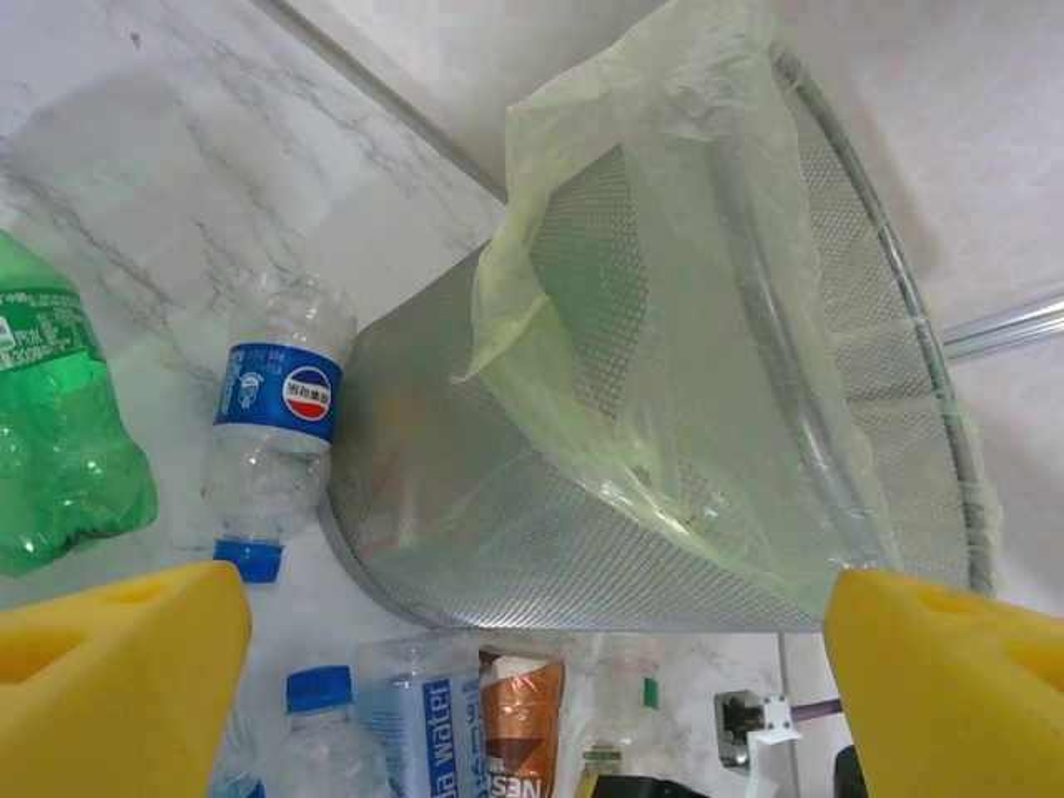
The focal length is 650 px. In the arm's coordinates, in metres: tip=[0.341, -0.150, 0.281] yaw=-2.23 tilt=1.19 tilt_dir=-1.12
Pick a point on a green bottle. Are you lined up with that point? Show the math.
Green bottle: at (75, 477)
Where the gripper would land, going straight down: (34, 668)
Error right in the image ≈ -0.019 m, ignoring height (the point only appears right of the landing spot because of the viewpoint)
Error up in the image ≈ 0.062 m
Image right, in the arm's axes = (cos(yaw), sin(yaw)) = (cos(-2.23), sin(-2.23)) = (-0.612, -0.790)
Image up, in the arm's axes = (-sin(yaw), cos(yaw)) = (0.790, -0.612)
Move = error right * image right + error up * image up = -0.019 * (-0.612, -0.790) + 0.062 * (0.790, -0.612) = (0.061, -0.023) m
Goal = tip + move = (0.341, -0.150) + (0.061, -0.023) = (0.402, -0.173) m
Length of the move = sqrt(0.061^2 + (-0.023)^2) = 0.065 m
Lined up (within 0.02 m)? 0.065 >= 0.02, so no
